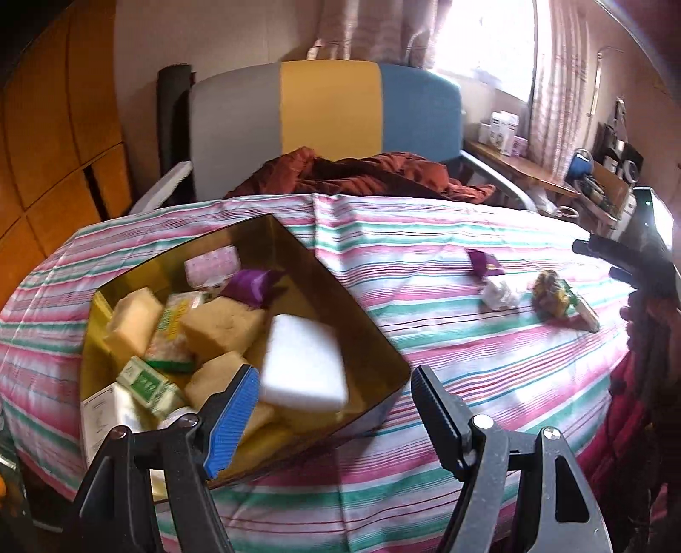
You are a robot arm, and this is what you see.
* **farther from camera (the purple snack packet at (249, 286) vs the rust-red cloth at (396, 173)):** the rust-red cloth
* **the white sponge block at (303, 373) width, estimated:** 6 cm
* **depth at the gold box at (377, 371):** 23 cm
